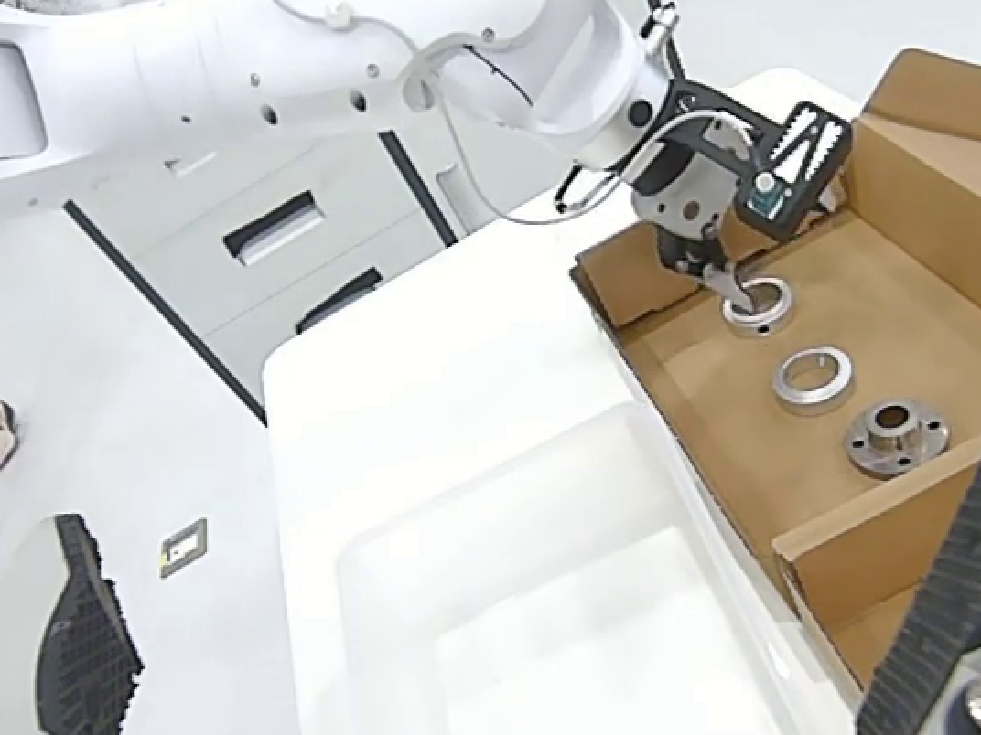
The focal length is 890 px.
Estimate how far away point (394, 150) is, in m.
1.079
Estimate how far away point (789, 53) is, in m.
2.190
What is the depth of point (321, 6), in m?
0.433
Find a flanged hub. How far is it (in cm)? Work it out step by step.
Position in the image: (890, 434)
Edge pixels: (849, 459), (937, 415)
Span in pixels = √((937 − 849)² + (459 − 415)²) = 98 px
Real span ≈ 5.6 cm
Depth = focal length × real span ÷ span in pixels = 890 × 5.6 ÷ 98 = 50.9 cm
